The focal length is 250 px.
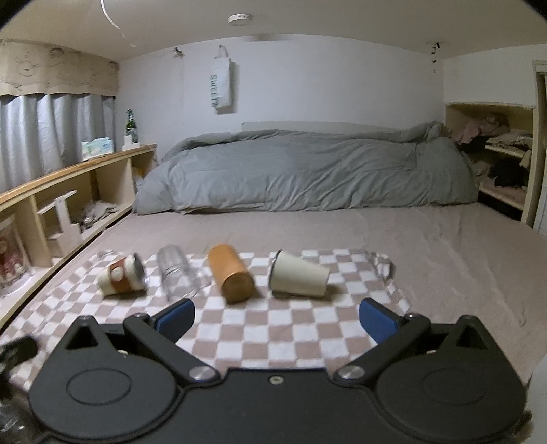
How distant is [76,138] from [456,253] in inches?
73.38

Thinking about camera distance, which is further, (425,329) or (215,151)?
(215,151)

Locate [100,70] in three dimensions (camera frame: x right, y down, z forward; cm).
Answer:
(-107.9, -100.5, 99.6)

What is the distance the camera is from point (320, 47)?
1.213 meters

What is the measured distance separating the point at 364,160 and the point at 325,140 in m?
0.251

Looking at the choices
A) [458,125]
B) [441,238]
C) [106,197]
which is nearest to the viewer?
[441,238]

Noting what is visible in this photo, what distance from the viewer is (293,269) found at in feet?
1.495

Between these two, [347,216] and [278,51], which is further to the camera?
[278,51]

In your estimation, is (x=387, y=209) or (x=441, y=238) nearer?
(x=441, y=238)

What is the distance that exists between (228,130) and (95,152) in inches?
30.89

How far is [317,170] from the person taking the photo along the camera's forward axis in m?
1.207

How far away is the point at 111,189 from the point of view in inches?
45.87

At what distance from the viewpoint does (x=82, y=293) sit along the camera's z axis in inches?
17.86

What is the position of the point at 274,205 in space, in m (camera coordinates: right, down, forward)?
(-0.021, -0.140, 1.162)

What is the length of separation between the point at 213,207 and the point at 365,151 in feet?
2.790

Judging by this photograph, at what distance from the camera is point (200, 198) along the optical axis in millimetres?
1119

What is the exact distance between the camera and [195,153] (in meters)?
1.237

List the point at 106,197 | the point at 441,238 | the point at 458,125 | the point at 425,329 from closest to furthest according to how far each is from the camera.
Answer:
the point at 425,329
the point at 441,238
the point at 106,197
the point at 458,125

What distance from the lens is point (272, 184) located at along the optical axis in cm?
116.2

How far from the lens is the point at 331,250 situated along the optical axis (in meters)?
0.636

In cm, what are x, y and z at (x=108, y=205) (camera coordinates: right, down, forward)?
(-82.4, -14.8, 102.3)

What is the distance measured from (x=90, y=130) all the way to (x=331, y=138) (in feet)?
4.615

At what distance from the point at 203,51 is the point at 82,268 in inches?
53.59
